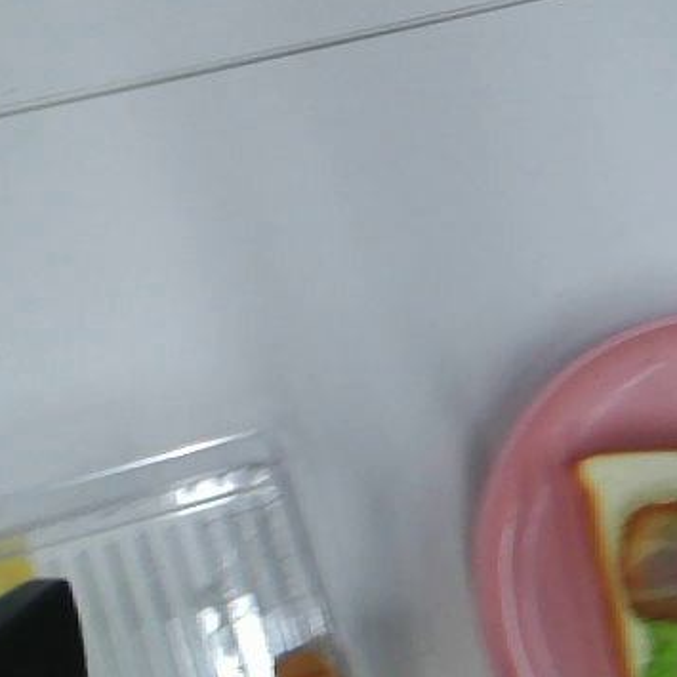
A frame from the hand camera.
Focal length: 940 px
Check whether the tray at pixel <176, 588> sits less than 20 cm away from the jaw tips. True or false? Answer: False.
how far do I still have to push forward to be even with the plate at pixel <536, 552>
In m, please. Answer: 0.209 m more.
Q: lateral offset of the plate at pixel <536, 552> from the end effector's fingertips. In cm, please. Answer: My estimate is 4.1 cm right.
